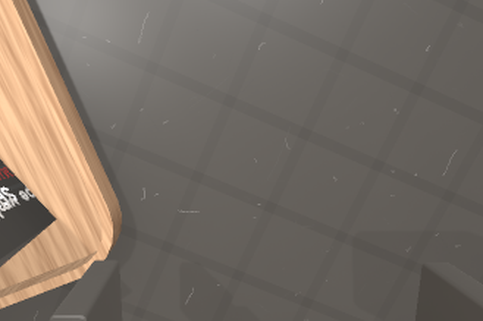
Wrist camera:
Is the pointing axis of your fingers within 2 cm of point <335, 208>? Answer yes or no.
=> no
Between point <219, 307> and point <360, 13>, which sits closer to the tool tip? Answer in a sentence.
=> Checking point <219, 307> against point <360, 13>, the one nearer my gripper is point <219, 307>.
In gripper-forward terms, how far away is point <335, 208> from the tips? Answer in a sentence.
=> Depth-wise, along the approach, point <335, 208> lies in front of the fingers by 5.9 cm.
